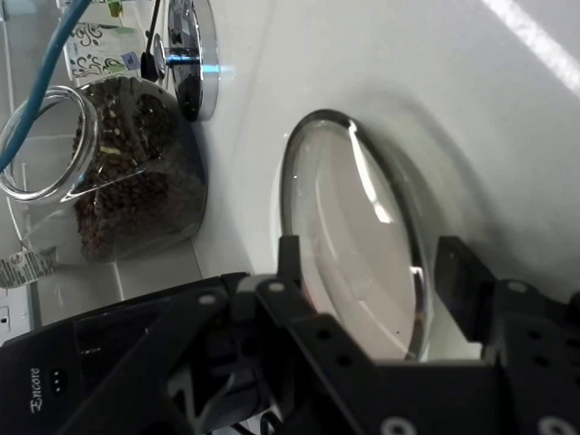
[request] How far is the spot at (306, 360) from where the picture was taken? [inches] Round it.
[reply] Roughly 3in
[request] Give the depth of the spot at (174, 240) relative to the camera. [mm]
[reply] Roughly 582mm
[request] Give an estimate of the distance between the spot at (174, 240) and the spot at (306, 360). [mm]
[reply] Roughly 518mm
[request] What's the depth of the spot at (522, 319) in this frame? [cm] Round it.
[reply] Roughly 10cm
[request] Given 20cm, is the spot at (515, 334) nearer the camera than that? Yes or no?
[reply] Yes
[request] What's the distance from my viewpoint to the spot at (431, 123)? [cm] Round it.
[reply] Roughly 18cm
